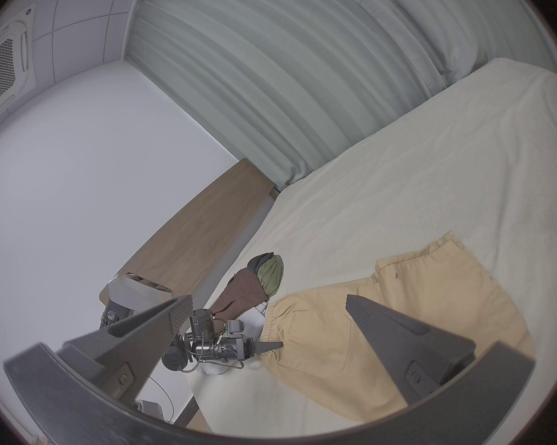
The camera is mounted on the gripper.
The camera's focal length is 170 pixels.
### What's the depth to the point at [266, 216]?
1.375 metres

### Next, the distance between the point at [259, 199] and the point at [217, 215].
0.398 metres

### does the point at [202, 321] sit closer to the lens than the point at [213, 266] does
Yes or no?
yes

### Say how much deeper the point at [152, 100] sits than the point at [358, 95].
0.284 metres

